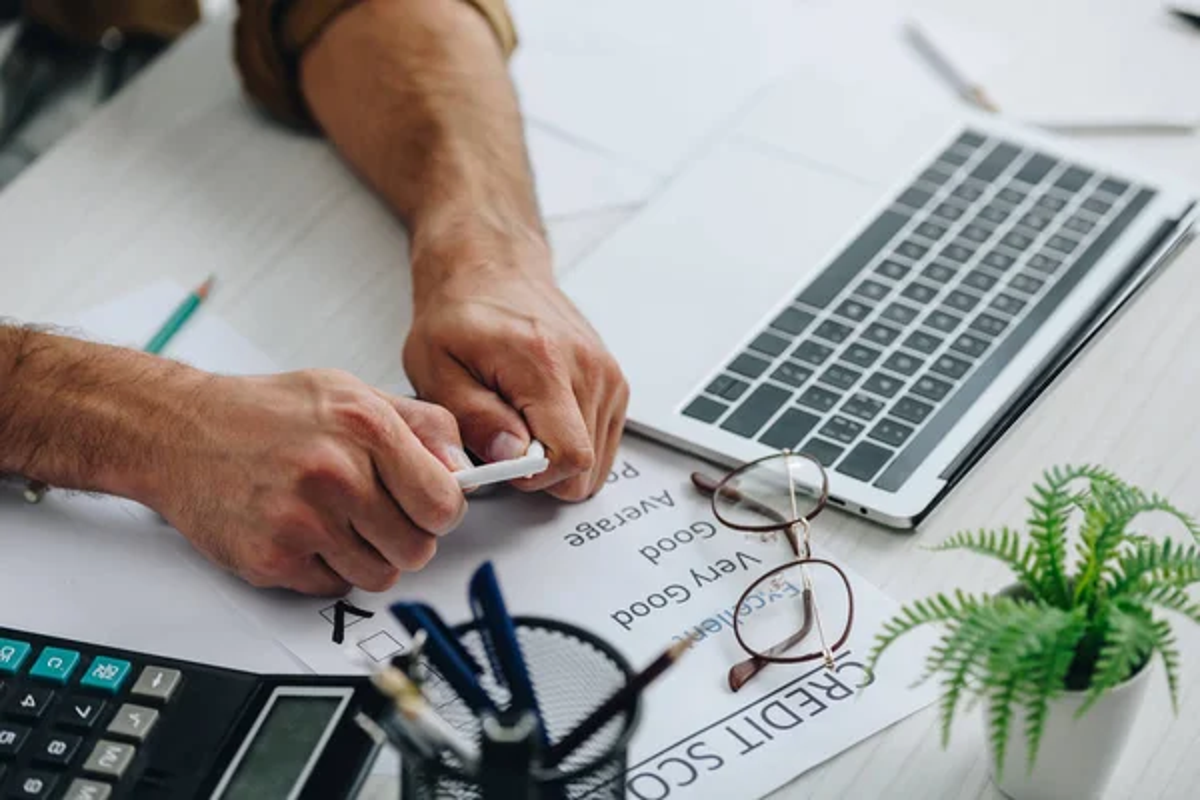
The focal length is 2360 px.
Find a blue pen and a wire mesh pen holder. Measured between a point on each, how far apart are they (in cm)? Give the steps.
Blue pen: at (503, 643), depth ≈ 95.6 cm
Wire mesh pen holder: at (561, 707), depth ≈ 100.5 cm
Offset across the image ≈ 4.0 cm
Depth offset = 100.5 - 95.6 = 4.9 cm
Distance = √(offset across the image² + depth offset²) = √(4.0² + 4.9²) = 6.3 cm
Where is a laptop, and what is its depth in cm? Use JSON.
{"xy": [871, 287], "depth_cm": 133.1}
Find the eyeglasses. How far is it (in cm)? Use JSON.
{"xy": [793, 587], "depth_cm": 116.0}
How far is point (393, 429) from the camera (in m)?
1.149
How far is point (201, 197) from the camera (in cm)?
142.9
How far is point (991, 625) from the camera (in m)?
0.972
